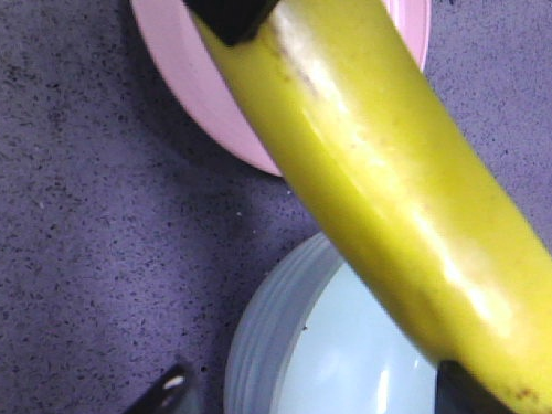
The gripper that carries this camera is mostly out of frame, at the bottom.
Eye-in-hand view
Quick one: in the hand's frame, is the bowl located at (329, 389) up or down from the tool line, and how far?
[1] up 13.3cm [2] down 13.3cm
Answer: 2
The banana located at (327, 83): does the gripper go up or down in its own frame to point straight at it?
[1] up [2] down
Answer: 1
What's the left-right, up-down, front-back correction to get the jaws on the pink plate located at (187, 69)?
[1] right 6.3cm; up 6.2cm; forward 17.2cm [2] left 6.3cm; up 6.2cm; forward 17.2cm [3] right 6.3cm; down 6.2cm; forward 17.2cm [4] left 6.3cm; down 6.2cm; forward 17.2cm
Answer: 2
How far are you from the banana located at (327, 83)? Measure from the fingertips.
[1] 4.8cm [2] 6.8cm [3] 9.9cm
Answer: 2
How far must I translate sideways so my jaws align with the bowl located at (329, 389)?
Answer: Right 0.5cm.
